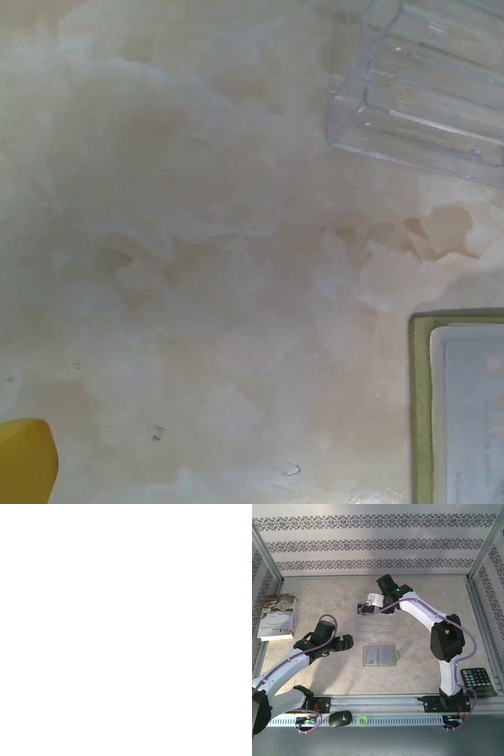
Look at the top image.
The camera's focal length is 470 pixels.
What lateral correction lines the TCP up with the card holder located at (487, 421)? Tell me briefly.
Approximately 91 mm right.
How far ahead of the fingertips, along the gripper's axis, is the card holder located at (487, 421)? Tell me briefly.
About 94 mm.
